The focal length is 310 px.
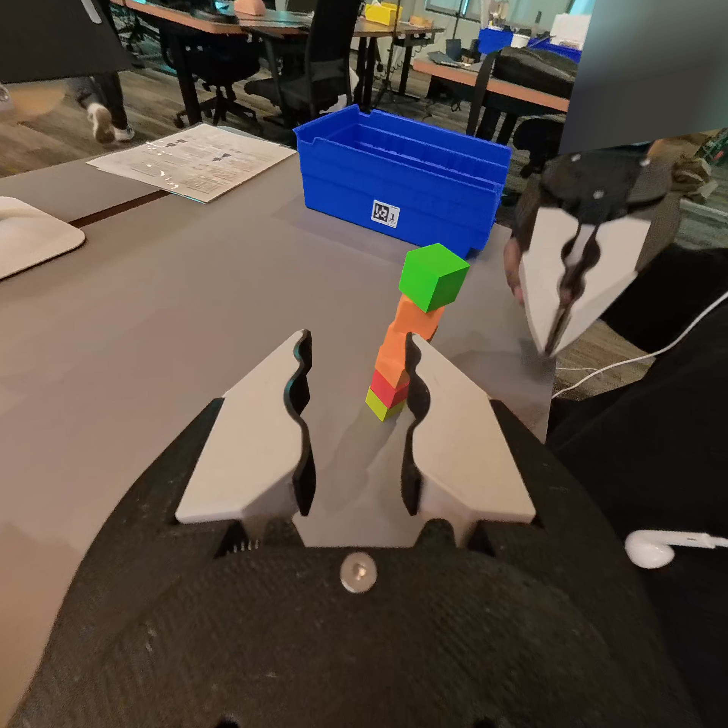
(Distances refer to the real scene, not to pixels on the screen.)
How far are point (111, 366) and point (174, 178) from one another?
0.383m

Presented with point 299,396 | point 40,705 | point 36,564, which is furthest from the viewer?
point 36,564

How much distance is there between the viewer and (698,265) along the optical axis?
26.1 cm

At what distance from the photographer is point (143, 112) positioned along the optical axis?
2537mm

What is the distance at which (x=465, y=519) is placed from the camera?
0.210 ft

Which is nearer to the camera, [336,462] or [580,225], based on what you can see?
[580,225]

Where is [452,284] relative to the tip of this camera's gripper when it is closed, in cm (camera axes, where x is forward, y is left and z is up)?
(1.7, -4.9, 3.0)

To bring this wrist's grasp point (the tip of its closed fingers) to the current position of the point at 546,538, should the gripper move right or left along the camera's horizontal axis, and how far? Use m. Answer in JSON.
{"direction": "right", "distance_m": 0.035}

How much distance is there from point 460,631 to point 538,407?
0.305m

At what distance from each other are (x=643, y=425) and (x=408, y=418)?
159 millimetres

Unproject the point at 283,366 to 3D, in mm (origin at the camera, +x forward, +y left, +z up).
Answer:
(107, 28, -1)

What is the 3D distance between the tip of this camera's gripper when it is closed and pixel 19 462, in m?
0.257

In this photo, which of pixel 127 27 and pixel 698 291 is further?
pixel 127 27

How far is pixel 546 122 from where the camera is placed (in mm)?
1664

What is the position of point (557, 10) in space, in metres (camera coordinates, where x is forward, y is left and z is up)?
(4.610, -2.922, 5.342)

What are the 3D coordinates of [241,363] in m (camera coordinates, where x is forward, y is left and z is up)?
(0.287, 0.115, 0.001)

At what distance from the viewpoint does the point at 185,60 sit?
180.2cm

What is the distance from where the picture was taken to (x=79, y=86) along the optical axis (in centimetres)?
204.2

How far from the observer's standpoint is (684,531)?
5.69 inches

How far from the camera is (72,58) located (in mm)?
290

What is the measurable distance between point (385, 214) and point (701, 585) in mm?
460

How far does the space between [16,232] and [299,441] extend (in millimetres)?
498

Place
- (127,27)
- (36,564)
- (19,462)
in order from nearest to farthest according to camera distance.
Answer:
(36,564)
(19,462)
(127,27)

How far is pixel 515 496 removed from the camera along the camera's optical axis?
66 mm

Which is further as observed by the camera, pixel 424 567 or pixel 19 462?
pixel 19 462

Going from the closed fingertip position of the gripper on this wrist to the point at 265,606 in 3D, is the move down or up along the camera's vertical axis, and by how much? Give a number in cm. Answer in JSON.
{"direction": "down", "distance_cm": 5.1}
